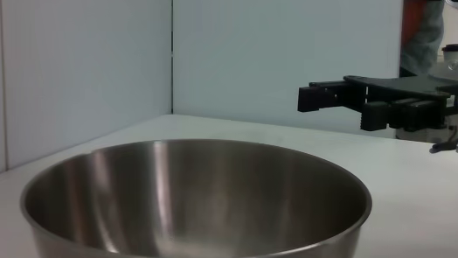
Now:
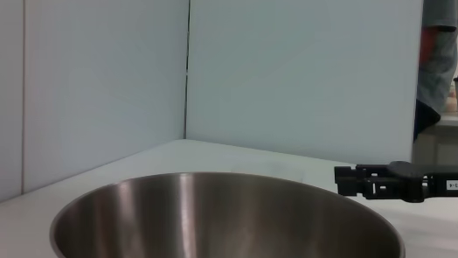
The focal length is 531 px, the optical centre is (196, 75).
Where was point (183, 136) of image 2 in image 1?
[170, 112]
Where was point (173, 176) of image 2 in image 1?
[146, 144]
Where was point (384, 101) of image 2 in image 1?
[365, 67]
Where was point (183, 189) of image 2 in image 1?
[157, 156]
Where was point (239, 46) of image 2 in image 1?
[221, 20]
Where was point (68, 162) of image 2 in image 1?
[52, 140]
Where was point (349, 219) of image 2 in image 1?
[318, 177]
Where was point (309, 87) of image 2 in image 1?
[292, 58]
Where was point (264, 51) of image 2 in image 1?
[246, 23]
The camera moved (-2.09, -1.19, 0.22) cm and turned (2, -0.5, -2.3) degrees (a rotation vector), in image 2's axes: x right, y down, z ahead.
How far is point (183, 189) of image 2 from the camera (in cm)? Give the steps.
Match in image 1: (157, 156)
Lens distortion: small
Without the rotation = (157, 156) rotated by (-2, 0.5, 2.3) degrees = (158, 173)
Disparity in x = 158 - 183 = -25 px
Pixels from centre = 158 - 196 = -38 px
Depth = (focal length * move right - pixels from centre * move ahead) / disparity = (531 * (-2.09) - (-38) * 0.22) / (-25) = (-1109.79 - (-8.36)) / (-25) = -1101.43 / (-25) = 44.1 cm
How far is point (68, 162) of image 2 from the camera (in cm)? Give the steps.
Match in image 1: (52, 140)
Lens distortion: small
Without the rotation = (52, 140) rotated by (-2, 0.5, 2.3) degrees = (53, 153)
Disparity in x = 53 - 68 = -15 px
Pixels from centre = 53 - 196 = -143 px
Depth = (focal length * move right - pixels from centre * move ahead) / disparity = (531 * (-2.09) - (-143) * 0.22) / (-15) = (-1109.79 - (-31.46)) / (-15) = -1078.33 / (-15) = 71.9 cm
